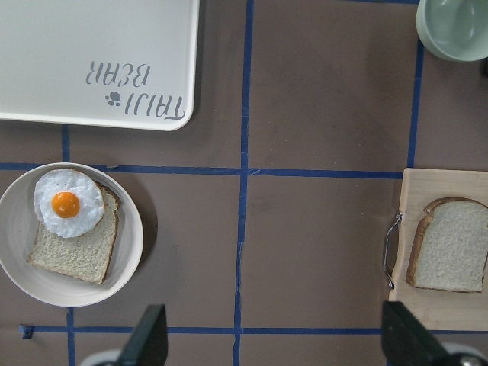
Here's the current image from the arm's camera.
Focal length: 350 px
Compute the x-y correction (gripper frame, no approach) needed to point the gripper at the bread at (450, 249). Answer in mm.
Move 275 mm right and 73 mm down.
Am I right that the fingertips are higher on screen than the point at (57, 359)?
Yes.
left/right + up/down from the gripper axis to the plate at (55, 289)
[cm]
It's 28 cm left and 13 cm down in the gripper's frame.
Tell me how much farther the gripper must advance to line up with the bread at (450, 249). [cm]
33 cm forward.
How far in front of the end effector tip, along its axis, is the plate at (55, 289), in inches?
It's 13 in.
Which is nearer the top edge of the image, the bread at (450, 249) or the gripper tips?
The bread at (450, 249) is nearer the top of the image than the gripper tips.
